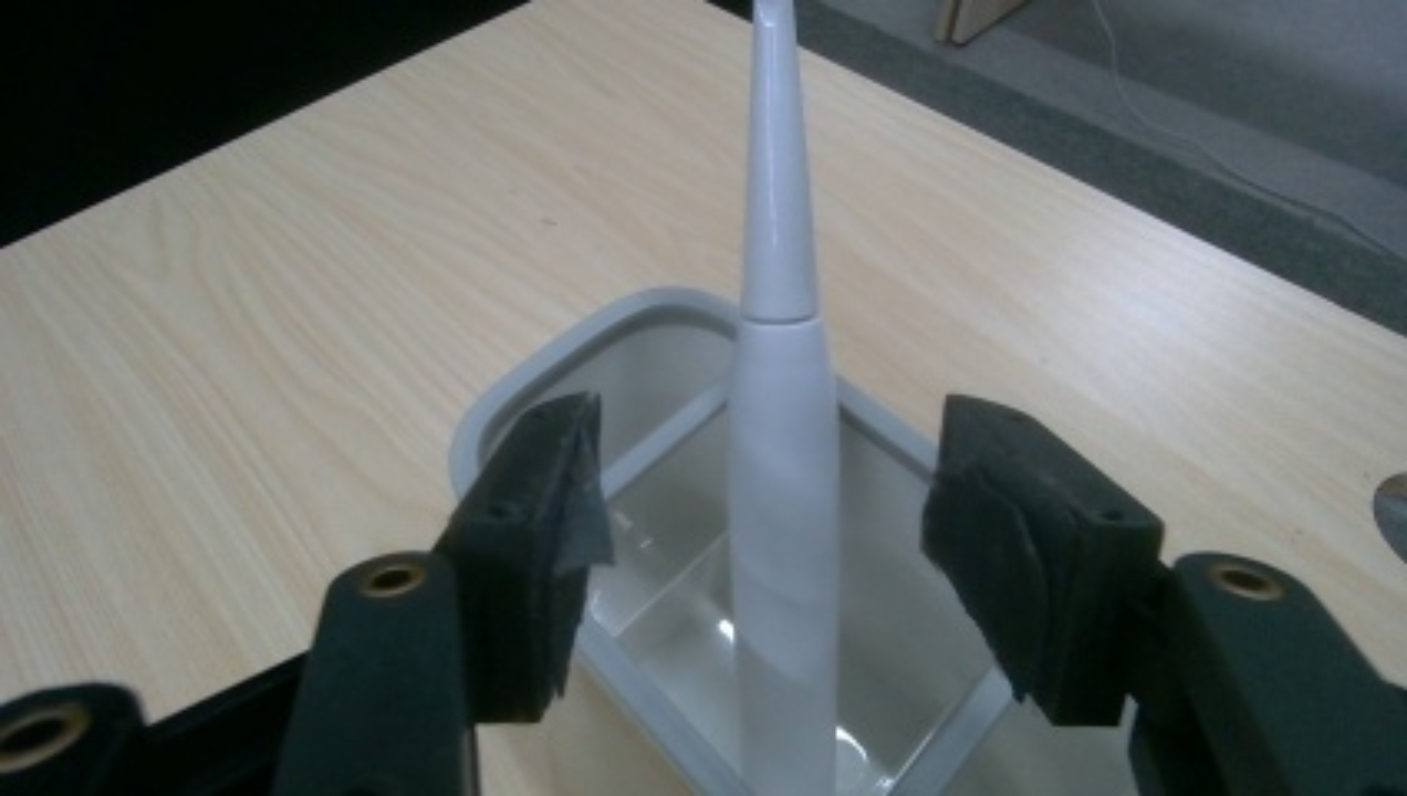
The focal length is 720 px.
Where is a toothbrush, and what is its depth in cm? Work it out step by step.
Location: (784, 409)
Edges: (731, 398), (834, 398)
Size in the image = 834 - 731 = 103 px
Actual size ~ 1.9 cm
Depth = focal length * actual size / size in the image = 720 * 1.9 / 103 = 13.3 cm
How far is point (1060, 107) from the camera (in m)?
1.31
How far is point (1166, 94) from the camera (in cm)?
131.6
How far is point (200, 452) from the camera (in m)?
0.29
